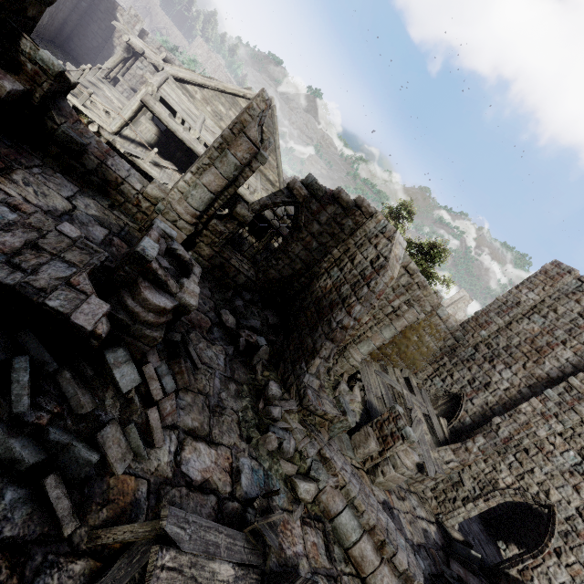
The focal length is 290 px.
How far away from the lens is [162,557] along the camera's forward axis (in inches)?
123

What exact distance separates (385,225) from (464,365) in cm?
1005

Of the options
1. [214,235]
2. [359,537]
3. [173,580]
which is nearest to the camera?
[173,580]

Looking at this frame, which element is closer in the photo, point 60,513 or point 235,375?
point 60,513

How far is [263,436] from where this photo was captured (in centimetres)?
691

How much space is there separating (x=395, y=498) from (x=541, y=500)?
220 inches

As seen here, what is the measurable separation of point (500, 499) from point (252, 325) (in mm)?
12346

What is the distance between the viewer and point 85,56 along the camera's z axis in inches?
975

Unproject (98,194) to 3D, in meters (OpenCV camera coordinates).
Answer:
(-5.63, -2.82, 8.48)

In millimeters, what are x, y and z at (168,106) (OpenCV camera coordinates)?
(-6014, -9032, 14203)

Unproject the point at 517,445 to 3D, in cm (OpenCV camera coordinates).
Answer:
(928, 632, 1200)

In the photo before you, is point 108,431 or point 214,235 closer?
point 108,431

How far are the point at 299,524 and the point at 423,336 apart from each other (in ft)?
36.9

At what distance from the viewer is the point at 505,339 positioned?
14.9 metres

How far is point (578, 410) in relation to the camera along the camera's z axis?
11.4 meters

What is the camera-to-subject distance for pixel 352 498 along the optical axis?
7195mm

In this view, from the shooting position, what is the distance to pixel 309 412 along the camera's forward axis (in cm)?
827

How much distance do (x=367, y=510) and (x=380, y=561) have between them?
94cm

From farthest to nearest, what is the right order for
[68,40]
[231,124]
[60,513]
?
[68,40] → [231,124] → [60,513]

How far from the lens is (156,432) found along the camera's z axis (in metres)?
4.95

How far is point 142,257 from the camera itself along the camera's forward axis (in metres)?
4.58

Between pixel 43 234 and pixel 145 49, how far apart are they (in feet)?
59.5

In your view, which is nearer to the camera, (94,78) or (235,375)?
(235,375)
